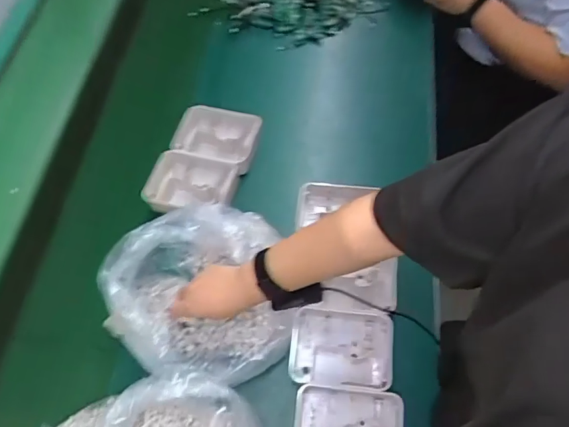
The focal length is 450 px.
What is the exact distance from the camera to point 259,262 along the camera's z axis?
54.9 cm

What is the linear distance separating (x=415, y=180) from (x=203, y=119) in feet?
1.55

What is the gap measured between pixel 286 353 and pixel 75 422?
0.28 m

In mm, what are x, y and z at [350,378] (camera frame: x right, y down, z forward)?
(87, 218, 595)

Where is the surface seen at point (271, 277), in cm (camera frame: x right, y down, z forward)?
(-1.5, 7.3, 51.3)

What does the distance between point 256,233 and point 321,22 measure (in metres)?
0.47

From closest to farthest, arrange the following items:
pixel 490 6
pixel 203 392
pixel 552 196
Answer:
1. pixel 552 196
2. pixel 203 392
3. pixel 490 6

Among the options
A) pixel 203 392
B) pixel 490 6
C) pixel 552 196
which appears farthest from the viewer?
pixel 490 6

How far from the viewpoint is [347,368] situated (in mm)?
597

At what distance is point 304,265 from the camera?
49.5 cm

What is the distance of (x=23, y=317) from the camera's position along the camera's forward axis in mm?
845

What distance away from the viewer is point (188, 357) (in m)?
0.61

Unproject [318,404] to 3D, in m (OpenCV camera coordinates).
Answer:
(0.045, 0.251, 0.588)

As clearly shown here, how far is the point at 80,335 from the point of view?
0.90 metres

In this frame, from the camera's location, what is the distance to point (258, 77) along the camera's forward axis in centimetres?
89.3

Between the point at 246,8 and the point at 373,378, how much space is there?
0.70 meters

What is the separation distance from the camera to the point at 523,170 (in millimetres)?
292

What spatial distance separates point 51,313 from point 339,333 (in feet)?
1.92

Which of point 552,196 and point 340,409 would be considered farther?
point 340,409

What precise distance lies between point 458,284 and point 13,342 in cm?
79.8

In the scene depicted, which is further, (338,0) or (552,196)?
(338,0)

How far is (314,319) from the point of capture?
24.79 inches

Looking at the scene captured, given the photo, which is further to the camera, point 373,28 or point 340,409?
point 373,28
